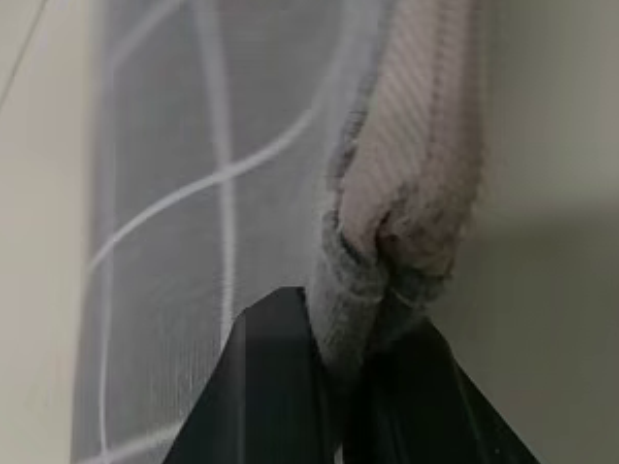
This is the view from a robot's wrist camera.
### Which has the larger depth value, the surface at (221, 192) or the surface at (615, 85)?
surface at (221, 192)

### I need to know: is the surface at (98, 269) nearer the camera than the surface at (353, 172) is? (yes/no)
no

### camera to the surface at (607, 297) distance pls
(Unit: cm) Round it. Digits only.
9

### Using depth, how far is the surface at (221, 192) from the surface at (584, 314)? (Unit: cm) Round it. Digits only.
7

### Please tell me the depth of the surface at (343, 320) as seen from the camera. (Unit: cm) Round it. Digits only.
7

